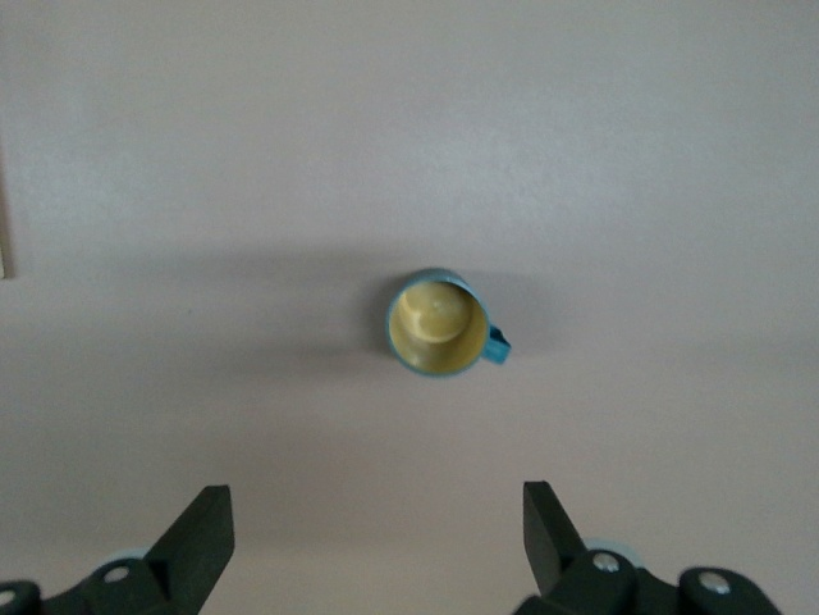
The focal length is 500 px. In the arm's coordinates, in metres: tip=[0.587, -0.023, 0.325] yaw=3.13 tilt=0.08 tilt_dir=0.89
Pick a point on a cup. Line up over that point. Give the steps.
Cup: pixel (439, 327)
Where the gripper would land: (415, 309)
Offset right in the picture ≈ 0.023 m
Offset up in the picture ≈ -0.018 m
Picture right, in the arm's axes = (cos(yaw), sin(yaw)) = (cos(3.13), sin(3.13)) = (-1.000, 0.012)
Picture up, in the arm's axes = (-sin(yaw), cos(yaw)) = (-0.012, -1.000)
Move = offset right × picture right + offset up × picture up = 0.023 × (-1.000, 0.012) + (-0.018) × (-0.012, -1.000) = (-0.023, 0.018) m
New position = tip + move = (0.587, -0.023) + (-0.023, 0.018) = (0.564, -0.005) m
Length of the move = √((-0.023)² + 0.018²) = 0.029 m
Lined up to begin with (within 0.02 m)? 0.029 ≥ 0.02, so no
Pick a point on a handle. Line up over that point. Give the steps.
Handle: pixel (495, 351)
Where the gripper would land: (415, 309)
Offset right in the picture ≈ 0.075 m
Offset up in the picture ≈ -0.035 m
Picture right, in the arm's axes = (cos(yaw), sin(yaw)) = (cos(3.13), sin(3.13)) = (-1.000, 0.012)
Picture up, in the arm's axes = (-sin(yaw), cos(yaw)) = (-0.012, -1.000)
Move = offset right × picture right + offset up × picture up = 0.075 × (-1.000, 0.012) + (-0.035) × (-0.012, -1.000) = (-0.075, 0.036) m
New position = tip + move = (0.587, -0.023) + (-0.075, 0.036) = (0.512, 0.013) m
Length of the move = √((-0.075)² + 0.036²) = 0.083 m
Lined up to begin with (within 0.02 m)? 0.083 ≥ 0.02, so no
